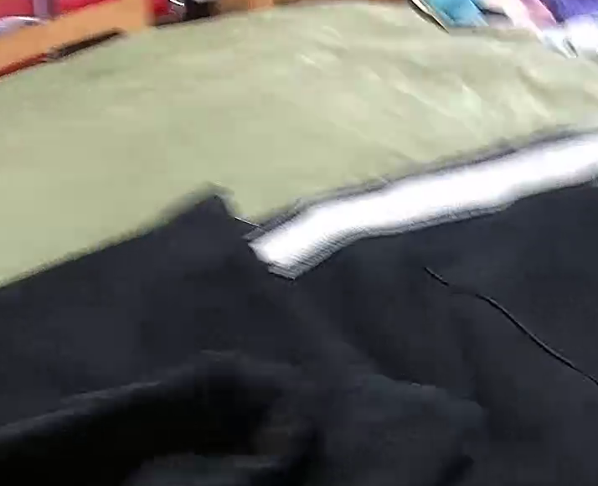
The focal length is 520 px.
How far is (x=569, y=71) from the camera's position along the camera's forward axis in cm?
78.5

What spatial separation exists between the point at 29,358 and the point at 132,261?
76 millimetres

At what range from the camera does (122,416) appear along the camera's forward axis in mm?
152

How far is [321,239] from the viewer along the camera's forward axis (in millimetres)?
291

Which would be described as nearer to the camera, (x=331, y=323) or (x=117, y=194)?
(x=331, y=323)

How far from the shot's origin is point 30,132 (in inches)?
25.13

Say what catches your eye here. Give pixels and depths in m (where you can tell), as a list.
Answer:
- black pants [383, 385]
- green blanket [215, 117]: 0.573 m

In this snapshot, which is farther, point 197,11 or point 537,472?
point 197,11

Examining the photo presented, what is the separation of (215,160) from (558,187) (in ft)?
0.963

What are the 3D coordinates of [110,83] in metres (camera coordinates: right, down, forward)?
(-0.299, -0.266, 0.761)

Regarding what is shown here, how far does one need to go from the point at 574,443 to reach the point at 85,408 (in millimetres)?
174

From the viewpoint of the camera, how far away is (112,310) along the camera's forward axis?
0.243 meters

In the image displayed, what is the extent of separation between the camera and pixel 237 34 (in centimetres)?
93.1

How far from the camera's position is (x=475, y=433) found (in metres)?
0.174

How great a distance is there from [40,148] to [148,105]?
146 mm

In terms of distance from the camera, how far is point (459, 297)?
0.243 m

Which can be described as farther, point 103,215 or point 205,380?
point 103,215

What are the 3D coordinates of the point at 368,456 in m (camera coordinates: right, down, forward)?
(0.022, 0.070, 0.159)
